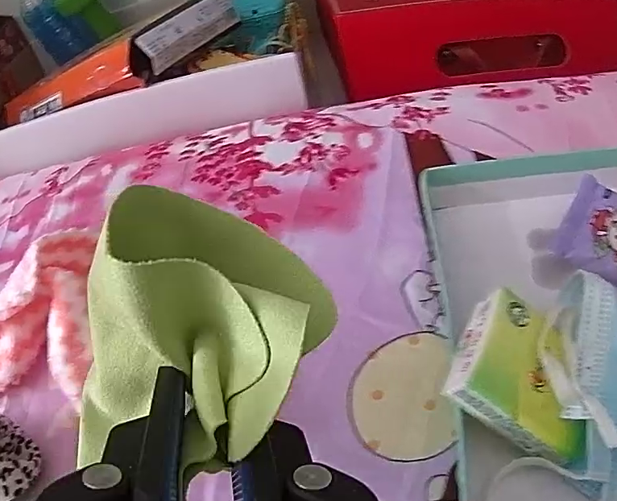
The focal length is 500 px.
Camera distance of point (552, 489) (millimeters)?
176 millimeters.
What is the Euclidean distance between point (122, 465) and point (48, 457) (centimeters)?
18.0 centimeters.
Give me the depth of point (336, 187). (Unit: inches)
12.8 inches.
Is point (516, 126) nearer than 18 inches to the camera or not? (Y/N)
Y.
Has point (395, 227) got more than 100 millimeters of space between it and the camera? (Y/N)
Y.
